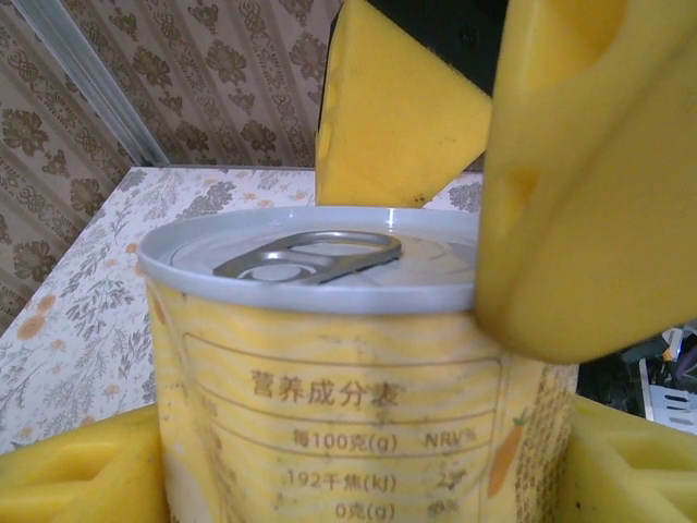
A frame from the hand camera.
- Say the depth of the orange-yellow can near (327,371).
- The range from the camera to the orange-yellow can near (327,371) is 4.6 cm.
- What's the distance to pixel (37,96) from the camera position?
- The distance between the lens and pixel (37,96) is 64.2 cm.
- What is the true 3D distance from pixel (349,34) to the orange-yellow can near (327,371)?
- From pixel (349,34) to the orange-yellow can near (327,371) it is 9.8 cm.
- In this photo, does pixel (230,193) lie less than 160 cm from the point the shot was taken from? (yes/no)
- yes
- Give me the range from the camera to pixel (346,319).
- The camera sees pixel (346,319) at a depth of 4.5 cm.
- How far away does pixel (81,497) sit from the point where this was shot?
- In this image, the depth of pixel (81,497) is roughly 5.9 cm.
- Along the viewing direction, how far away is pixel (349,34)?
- The camera is separated from pixel (349,34) by 11.2 cm.
